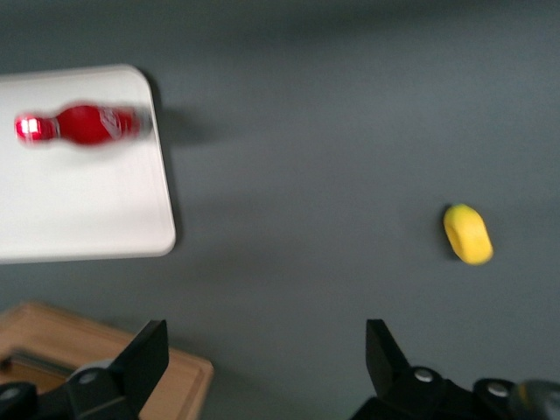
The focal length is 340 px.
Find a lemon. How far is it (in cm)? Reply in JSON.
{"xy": [467, 234], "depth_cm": 43.1}
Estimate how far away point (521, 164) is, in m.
0.452
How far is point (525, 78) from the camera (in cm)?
42.4
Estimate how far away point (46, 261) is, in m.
0.541
